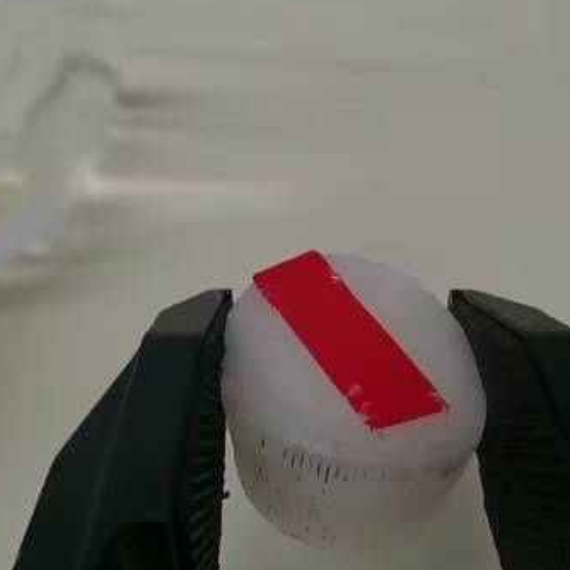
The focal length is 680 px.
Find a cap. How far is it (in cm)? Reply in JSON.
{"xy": [350, 393], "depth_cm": 7.5}
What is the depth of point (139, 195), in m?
0.208
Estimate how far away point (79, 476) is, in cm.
6.3
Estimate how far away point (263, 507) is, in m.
0.086
